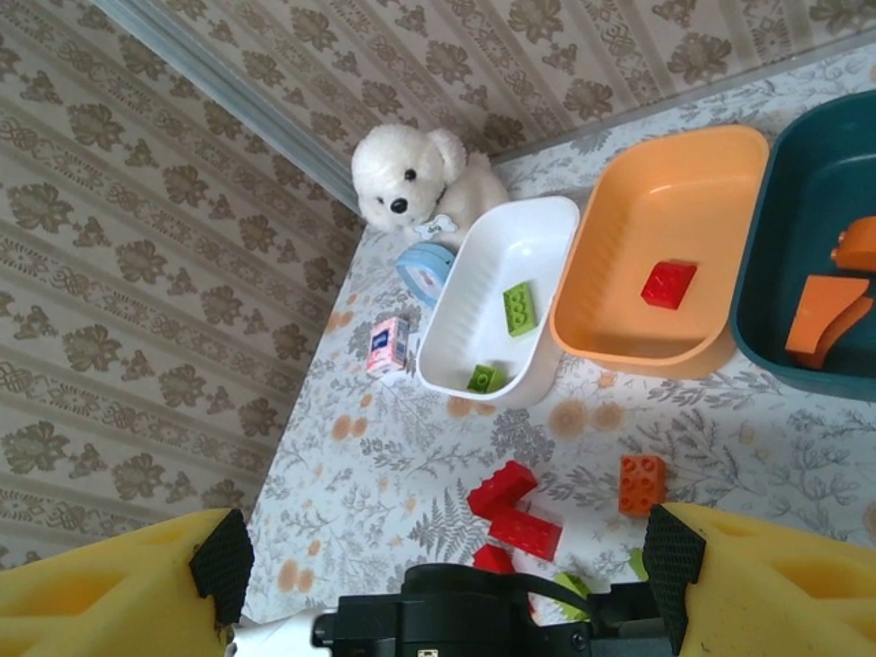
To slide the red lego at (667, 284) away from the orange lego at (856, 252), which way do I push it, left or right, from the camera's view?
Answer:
left
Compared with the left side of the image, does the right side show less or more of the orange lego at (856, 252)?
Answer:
more
